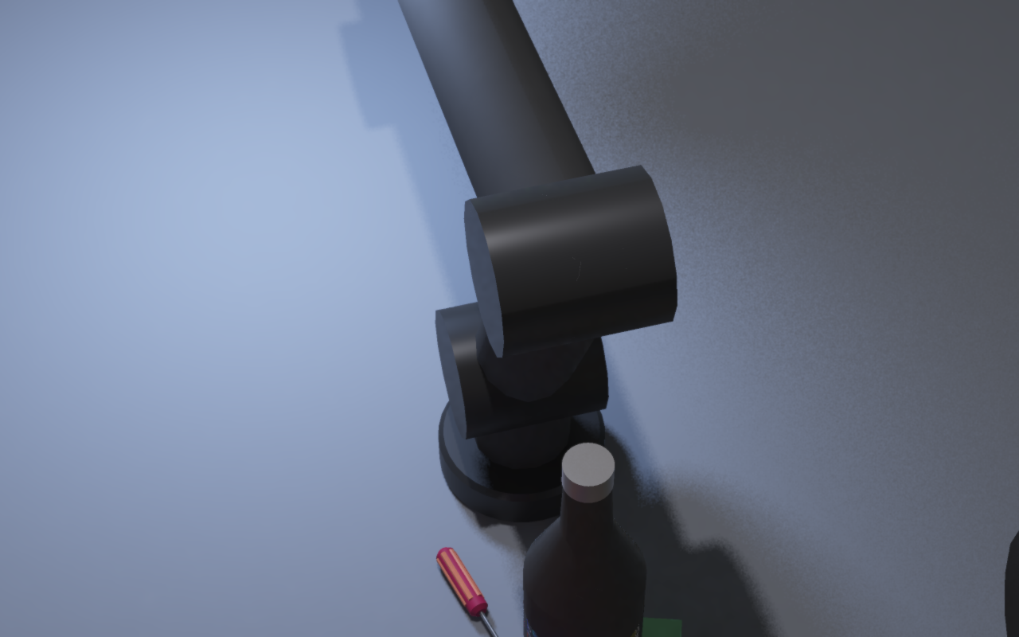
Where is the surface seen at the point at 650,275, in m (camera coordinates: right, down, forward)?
(0.079, -0.024, 1.137)

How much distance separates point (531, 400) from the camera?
1.39m

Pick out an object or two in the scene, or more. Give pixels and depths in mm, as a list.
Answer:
- bottle (584, 560): 1200 mm

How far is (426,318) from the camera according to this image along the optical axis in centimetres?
161.0

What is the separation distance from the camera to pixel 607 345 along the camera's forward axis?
5.219 ft

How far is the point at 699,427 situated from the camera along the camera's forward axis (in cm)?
154.0

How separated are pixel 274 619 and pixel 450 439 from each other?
18.3 cm

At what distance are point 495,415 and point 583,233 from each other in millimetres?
293

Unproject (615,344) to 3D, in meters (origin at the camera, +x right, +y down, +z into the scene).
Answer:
(0.083, 0.020, 1.591)

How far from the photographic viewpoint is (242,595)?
1.45 metres

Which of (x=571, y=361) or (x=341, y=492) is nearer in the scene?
(x=571, y=361)

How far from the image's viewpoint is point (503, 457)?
1.47 m

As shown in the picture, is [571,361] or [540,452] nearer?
[571,361]

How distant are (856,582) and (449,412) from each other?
1.056ft

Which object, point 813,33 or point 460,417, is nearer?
point 460,417

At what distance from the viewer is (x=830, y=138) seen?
172.7 centimetres

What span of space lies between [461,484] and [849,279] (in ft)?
1.23

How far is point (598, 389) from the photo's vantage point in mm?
1405
